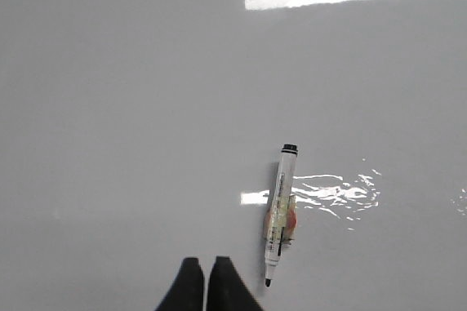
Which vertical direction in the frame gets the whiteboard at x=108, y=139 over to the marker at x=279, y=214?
down
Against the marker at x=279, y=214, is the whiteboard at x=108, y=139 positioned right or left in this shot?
left
